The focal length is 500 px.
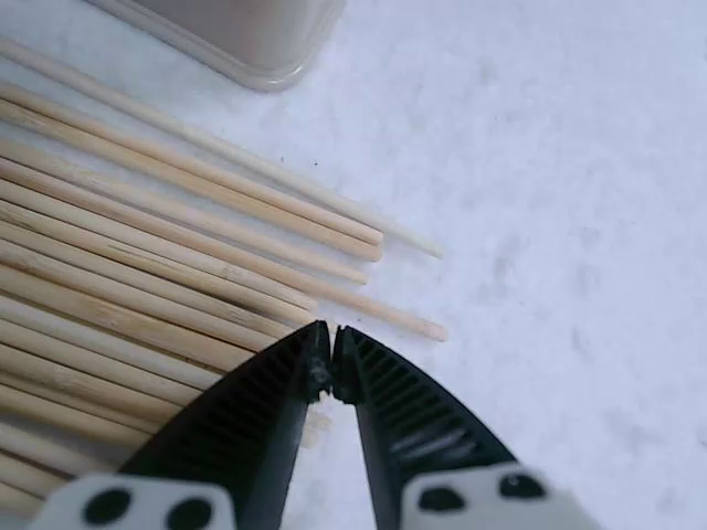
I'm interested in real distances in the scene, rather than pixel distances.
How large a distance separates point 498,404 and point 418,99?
12.3cm

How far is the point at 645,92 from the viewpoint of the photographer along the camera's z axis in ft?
0.798

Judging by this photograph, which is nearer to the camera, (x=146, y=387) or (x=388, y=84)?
(x=146, y=387)

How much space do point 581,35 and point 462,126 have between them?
8.9 cm

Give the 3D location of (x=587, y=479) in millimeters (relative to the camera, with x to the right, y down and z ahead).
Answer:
(87, 81, 183)

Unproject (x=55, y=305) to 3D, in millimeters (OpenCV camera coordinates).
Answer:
(-87, 14, 150)

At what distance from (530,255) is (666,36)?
15.6 centimetres

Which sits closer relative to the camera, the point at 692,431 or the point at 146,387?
the point at 146,387

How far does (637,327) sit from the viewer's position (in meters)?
0.207

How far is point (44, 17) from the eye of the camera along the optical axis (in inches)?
6.75

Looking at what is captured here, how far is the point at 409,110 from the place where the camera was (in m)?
0.203

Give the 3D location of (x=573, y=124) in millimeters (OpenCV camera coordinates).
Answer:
(102, -60, 226)

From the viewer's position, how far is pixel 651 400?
199mm

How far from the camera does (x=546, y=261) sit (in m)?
0.203

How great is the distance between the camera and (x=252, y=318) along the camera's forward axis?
6.40 inches

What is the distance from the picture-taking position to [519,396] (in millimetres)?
184

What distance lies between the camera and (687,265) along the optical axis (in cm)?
22.2

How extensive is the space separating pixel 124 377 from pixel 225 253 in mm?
48

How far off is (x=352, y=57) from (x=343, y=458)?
0.495 feet

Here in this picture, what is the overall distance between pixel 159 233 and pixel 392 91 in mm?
107
